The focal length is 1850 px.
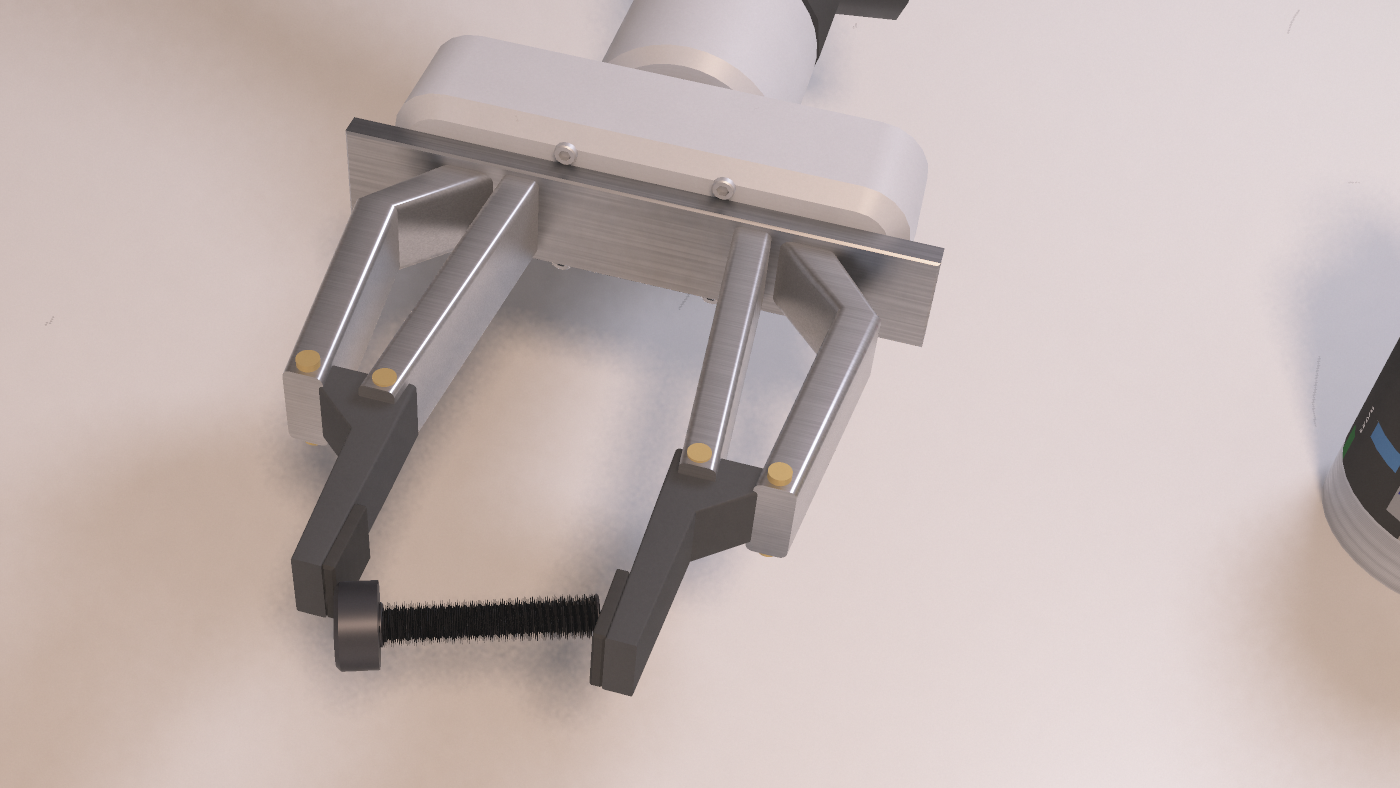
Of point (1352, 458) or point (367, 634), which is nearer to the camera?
point (367, 634)

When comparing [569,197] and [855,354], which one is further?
[569,197]

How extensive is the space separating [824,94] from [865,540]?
19.5 centimetres

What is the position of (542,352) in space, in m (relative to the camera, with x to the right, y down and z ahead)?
(-0.042, -0.011, 0.492)

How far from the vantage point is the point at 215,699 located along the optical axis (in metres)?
0.397

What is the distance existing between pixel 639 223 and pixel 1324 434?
22.9 centimetres

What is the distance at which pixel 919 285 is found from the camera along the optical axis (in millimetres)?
380

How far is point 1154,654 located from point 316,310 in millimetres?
218

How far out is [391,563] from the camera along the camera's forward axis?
43.2 centimetres

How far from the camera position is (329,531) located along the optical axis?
31.9 centimetres

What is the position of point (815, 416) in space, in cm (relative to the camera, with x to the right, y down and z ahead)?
(2.2, 0.4, 34.5)

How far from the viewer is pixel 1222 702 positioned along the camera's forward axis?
43.7cm

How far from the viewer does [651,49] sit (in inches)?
15.92

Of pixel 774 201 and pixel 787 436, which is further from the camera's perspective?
pixel 774 201

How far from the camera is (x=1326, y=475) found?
499 mm

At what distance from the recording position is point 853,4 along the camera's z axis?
0.494 meters

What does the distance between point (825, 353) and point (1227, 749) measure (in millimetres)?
150
